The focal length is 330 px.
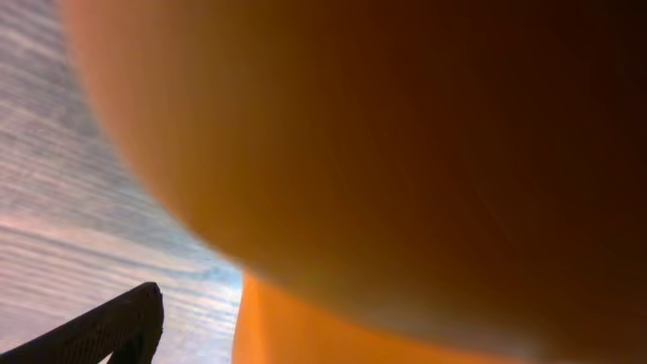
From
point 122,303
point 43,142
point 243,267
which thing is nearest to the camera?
point 122,303

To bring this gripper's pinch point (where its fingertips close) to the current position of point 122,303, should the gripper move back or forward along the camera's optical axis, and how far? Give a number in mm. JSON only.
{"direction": "back", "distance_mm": 18}

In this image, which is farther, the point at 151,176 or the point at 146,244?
the point at 146,244

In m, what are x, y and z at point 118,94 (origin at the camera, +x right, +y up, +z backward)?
(-0.055, 0.023, -0.087)

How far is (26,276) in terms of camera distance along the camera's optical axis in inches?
5.83

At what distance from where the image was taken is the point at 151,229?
12.1 centimetres

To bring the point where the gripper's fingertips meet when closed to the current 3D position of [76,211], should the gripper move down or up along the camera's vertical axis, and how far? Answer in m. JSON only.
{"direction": "up", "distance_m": 0.023}

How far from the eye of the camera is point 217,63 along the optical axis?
7.8cm

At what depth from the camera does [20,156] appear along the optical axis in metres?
0.10

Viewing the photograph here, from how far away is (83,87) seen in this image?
8.7 cm

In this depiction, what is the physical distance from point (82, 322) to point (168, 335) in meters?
0.12

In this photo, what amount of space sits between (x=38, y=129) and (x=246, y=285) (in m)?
0.09

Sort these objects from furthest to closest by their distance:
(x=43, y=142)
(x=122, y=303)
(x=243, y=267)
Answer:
(x=243, y=267)
(x=43, y=142)
(x=122, y=303)

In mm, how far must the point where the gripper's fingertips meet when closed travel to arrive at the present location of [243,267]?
44

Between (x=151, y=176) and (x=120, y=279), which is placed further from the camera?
(x=120, y=279)

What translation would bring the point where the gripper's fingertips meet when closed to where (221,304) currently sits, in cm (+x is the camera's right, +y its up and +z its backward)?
(-4.6, -2.2, -5.4)

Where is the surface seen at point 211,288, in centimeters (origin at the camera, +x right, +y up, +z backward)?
(-4.9, -4.6, -14.2)

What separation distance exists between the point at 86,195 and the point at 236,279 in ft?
0.20

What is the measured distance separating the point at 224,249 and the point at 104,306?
45 millimetres

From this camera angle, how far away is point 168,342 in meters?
0.18

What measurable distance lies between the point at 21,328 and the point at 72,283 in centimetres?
6.9

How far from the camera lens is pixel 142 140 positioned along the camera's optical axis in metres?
0.10

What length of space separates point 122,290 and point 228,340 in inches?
2.28

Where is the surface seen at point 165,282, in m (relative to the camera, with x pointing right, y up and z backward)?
(-0.070, -0.044, -0.142)

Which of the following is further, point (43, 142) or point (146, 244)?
point (146, 244)

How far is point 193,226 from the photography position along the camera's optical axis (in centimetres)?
11.4

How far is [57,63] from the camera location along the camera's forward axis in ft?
0.27
